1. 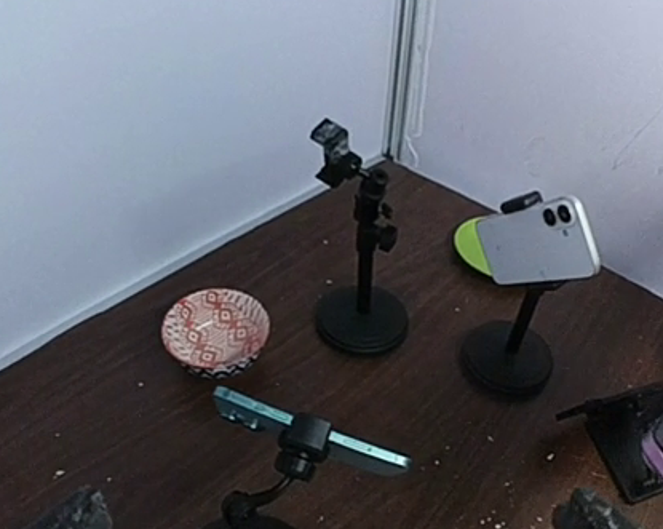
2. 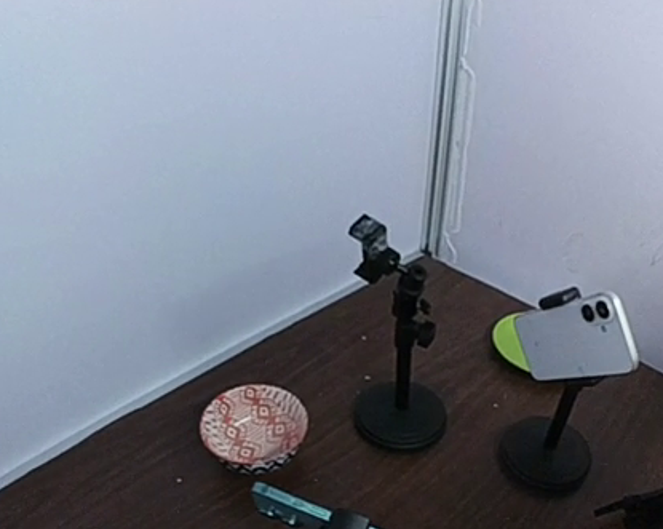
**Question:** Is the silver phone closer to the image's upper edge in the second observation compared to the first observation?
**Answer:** No.

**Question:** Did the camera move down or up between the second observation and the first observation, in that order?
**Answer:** Down.

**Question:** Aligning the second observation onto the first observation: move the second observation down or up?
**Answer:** Up.

